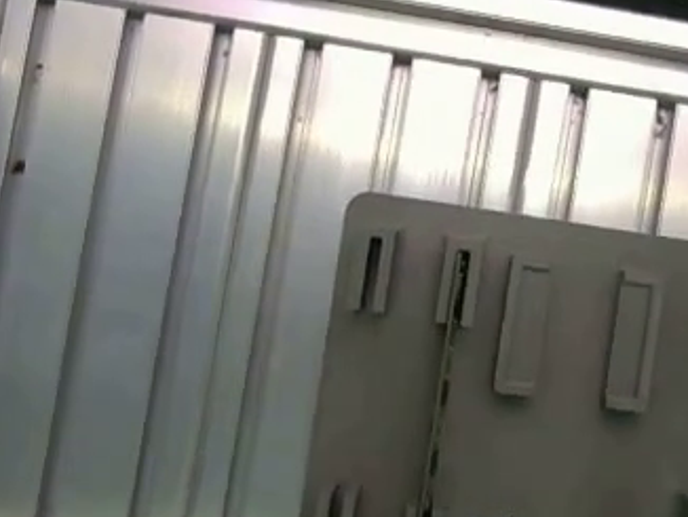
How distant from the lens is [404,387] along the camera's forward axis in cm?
35.9

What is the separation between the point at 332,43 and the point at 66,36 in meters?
0.117

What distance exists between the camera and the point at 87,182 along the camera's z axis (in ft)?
1.256

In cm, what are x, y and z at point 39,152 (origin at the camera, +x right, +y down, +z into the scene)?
(-13.2, -4.7, 38.5)

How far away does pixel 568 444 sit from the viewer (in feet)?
1.149

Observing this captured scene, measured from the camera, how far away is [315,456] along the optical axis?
36.3 centimetres

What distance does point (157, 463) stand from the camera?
378 mm

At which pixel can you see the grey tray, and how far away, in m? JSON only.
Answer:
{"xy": [634, 494], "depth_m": 0.347}

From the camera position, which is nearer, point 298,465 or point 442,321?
point 442,321

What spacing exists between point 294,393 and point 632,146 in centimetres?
18.4

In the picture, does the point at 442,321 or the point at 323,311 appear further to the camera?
the point at 323,311

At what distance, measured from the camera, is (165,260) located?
379 mm

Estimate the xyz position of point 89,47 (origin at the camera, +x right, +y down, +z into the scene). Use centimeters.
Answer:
(-11.1, -9.3, 38.3)

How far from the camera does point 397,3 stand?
36.6cm

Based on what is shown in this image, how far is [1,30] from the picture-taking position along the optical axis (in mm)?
388

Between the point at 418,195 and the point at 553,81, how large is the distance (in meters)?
0.079

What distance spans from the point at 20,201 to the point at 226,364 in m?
0.116
